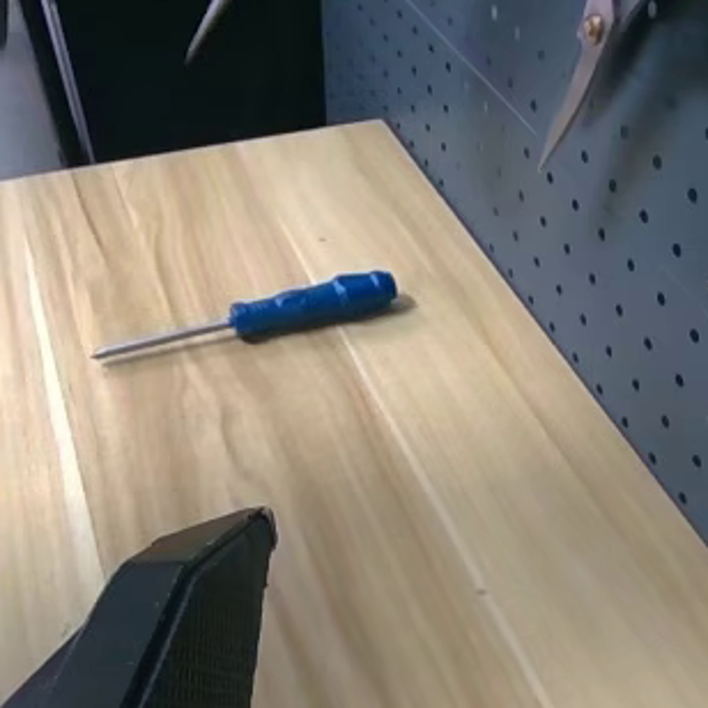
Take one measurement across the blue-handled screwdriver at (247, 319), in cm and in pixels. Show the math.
Real span ≈ 15.3 cm
Edges: (92, 354), (395, 286)
Span in the image = sqrt((395 - 92)^2 + (354 - 286)^2) = 311 px
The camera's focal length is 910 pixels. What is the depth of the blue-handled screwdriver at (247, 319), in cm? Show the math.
Distance from the camera = focal length * real span / span in the image = 910 * 15.3 / 311 = 44.8 cm
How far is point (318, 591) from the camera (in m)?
0.363
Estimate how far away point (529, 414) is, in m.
0.434
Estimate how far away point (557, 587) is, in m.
0.371
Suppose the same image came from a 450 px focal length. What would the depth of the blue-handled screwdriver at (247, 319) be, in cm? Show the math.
Distance from the camera = focal length * real span / span in the image = 450 * 15.3 / 311 = 22.1 cm
